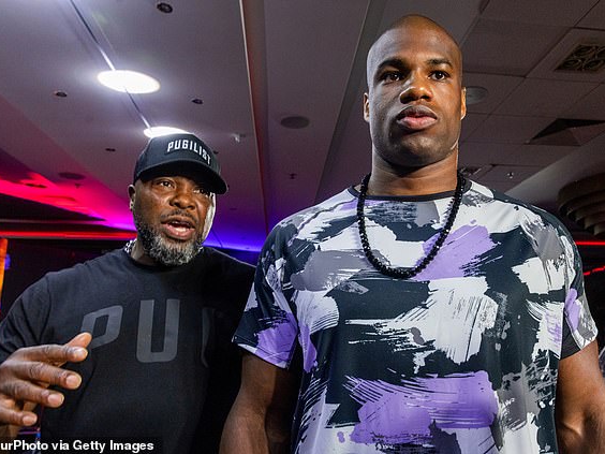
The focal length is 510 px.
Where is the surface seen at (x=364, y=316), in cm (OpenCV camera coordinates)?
(11, 16, 94)

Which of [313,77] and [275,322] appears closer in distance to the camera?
[275,322]

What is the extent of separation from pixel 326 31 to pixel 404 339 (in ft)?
10.0

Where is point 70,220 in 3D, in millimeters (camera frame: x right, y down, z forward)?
(-4554, -126, 10120)

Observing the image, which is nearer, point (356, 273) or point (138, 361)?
point (356, 273)

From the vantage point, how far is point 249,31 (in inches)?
153

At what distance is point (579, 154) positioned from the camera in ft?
19.5

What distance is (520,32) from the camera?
338 cm

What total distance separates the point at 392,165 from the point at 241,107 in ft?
12.2

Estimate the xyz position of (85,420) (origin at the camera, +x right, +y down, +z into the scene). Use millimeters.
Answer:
(-530, 471, 1258)

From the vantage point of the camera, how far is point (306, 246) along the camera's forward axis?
105cm

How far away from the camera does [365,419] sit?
90 centimetres

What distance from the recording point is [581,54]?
12.0ft

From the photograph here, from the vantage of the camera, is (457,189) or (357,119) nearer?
(457,189)

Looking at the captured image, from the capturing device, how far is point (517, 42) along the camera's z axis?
138 inches

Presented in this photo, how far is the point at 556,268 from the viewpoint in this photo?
96 centimetres

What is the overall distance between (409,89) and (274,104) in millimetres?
3812

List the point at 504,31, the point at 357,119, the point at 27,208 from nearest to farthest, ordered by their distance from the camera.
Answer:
the point at 504,31 → the point at 357,119 → the point at 27,208

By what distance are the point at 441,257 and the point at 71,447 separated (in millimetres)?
999

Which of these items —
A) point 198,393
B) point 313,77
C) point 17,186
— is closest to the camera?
point 198,393

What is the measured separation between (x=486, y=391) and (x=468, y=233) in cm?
30

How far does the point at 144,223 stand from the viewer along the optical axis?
1529 millimetres

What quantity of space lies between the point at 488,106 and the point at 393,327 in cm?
409
